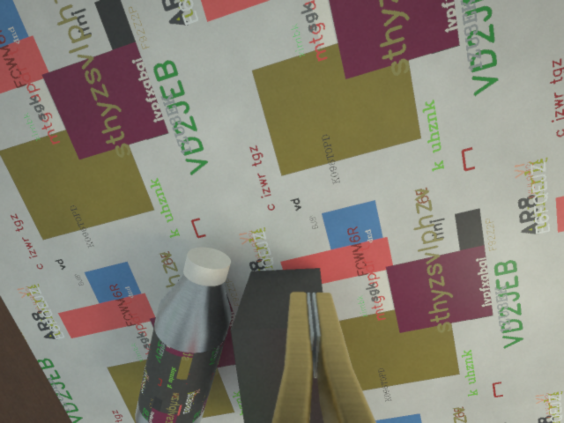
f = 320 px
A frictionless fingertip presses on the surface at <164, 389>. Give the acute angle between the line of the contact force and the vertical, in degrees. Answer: 7 deg
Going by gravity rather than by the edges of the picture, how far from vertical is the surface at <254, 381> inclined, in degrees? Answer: 90 deg
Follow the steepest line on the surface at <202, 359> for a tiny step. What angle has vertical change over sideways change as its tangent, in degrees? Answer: 38 deg
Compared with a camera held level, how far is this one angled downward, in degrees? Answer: 74 deg
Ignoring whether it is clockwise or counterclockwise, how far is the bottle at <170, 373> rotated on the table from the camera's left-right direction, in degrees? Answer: 73 deg
